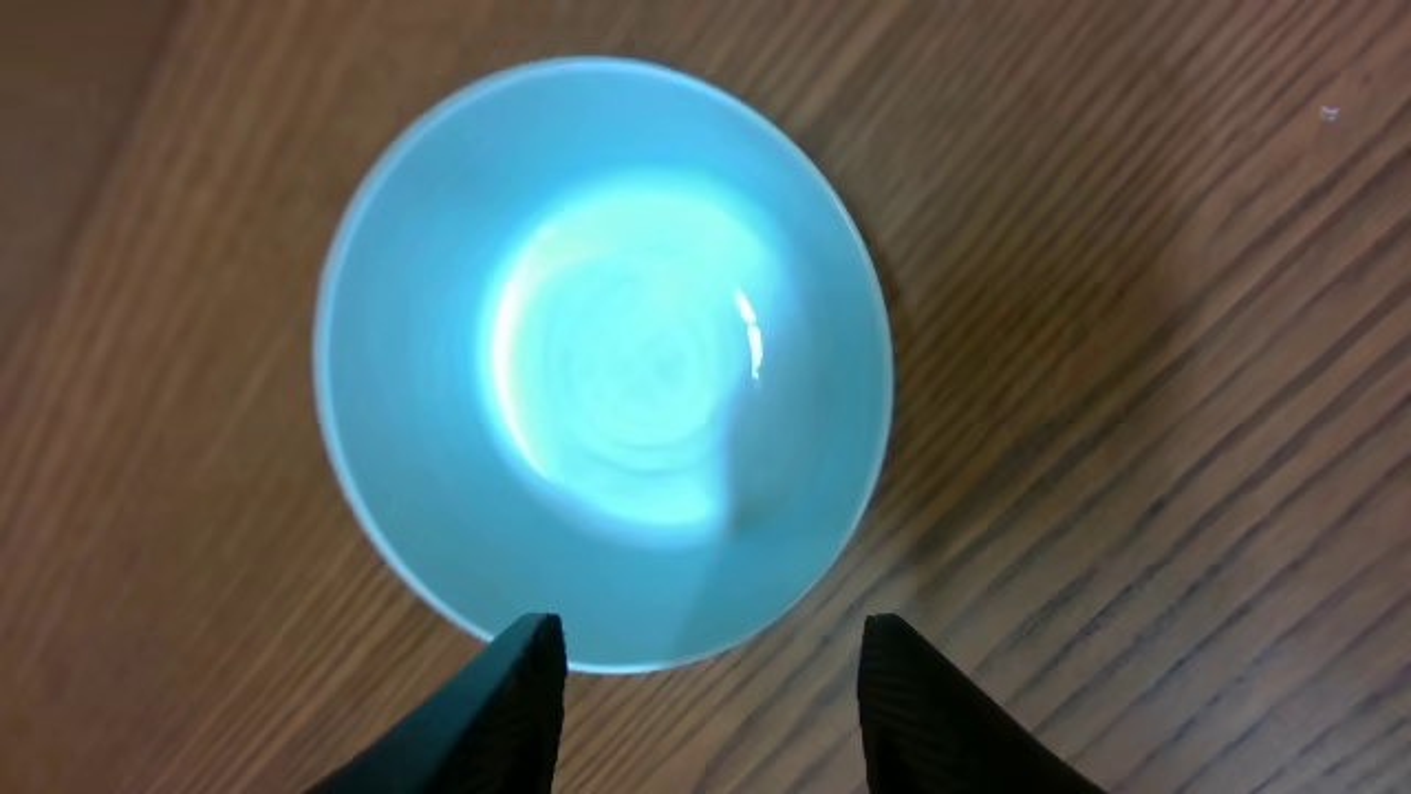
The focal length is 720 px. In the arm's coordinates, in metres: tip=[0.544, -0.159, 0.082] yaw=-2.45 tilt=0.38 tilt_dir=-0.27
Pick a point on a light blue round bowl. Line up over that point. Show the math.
Light blue round bowl: at (605, 342)
Going straight down, the gripper lands at: (773, 503)
Gap right in the picture ≈ -0.045 m
Gap up in the picture ≈ 0.038 m
Picture right, in the arm's axes = (cos(yaw), sin(yaw)) = (cos(-2.45), sin(-2.45)) = (-0.770, -0.638)
Picture up, in the arm's axes = (-sin(yaw), cos(yaw)) = (0.638, -0.770)
Move = gap right · picture right + gap up · picture up = -0.045 · (-0.770, -0.638) + 0.038 · (0.638, -0.770) = (0.059, -0.001) m
New position = tip + move = (0.544, -0.159) + (0.059, -0.001) = (0.603, -0.160) m
Distance to move = √(0.059² + (-0.001)²) = 0.059 m
Lined up before moving (within 0.02 m)? 0.059 ≥ 0.02, so no
